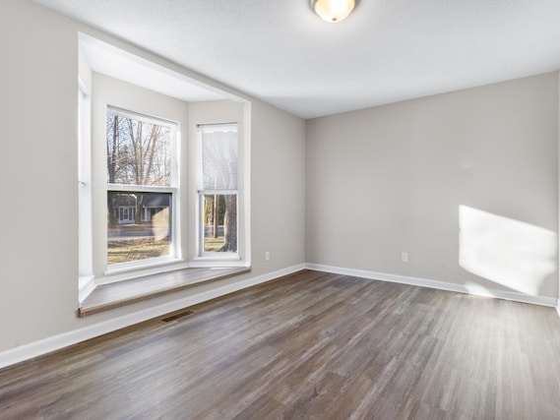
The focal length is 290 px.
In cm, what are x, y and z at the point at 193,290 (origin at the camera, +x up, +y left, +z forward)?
(-90, 96, 327)

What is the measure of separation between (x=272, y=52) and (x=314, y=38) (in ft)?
1.50

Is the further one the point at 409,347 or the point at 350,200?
the point at 350,200

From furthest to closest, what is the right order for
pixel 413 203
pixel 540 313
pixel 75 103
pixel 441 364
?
pixel 413 203 > pixel 540 313 > pixel 75 103 > pixel 441 364

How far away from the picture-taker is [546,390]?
1671 millimetres

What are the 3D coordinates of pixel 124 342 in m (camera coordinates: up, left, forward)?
(-1.07, 1.24, 2.38)

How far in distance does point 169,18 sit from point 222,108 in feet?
5.81

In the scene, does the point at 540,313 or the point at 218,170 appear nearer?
the point at 540,313

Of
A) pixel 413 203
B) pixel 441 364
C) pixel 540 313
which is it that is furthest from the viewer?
pixel 413 203

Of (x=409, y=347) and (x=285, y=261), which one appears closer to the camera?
(x=409, y=347)

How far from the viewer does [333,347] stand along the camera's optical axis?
7.38 ft

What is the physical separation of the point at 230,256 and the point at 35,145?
2512 mm

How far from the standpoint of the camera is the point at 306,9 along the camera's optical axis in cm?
211

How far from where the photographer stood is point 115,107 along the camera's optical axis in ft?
11.4

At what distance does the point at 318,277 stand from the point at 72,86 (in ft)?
11.8

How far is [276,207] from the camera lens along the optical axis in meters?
4.36

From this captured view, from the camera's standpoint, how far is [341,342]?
91.5 inches

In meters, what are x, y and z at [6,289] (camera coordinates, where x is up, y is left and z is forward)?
(-0.54, 1.85, 2.05)

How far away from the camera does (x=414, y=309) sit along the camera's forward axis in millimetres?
3016

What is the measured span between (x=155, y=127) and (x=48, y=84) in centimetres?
165

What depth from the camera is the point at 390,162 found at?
161 inches

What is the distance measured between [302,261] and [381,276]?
134cm

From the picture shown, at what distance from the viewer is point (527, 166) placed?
3.13 meters
